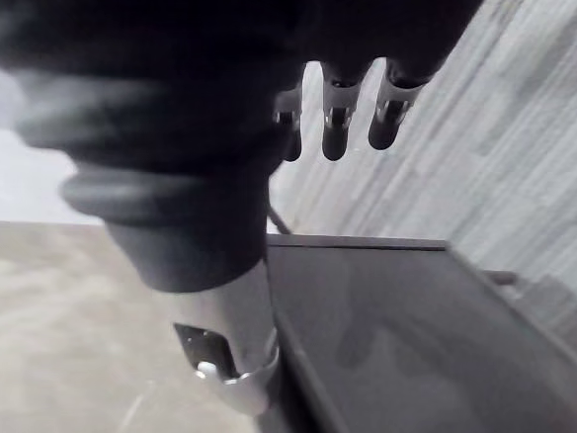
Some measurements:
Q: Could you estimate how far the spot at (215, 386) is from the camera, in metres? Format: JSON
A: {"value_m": 0.08}
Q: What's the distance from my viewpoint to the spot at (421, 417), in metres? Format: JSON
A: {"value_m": 0.11}
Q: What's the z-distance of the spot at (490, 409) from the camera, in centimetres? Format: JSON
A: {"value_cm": 12}
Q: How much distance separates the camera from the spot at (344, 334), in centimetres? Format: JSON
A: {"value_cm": 13}
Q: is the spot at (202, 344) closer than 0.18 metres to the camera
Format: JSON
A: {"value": true}
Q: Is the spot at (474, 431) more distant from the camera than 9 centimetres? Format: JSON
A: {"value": true}
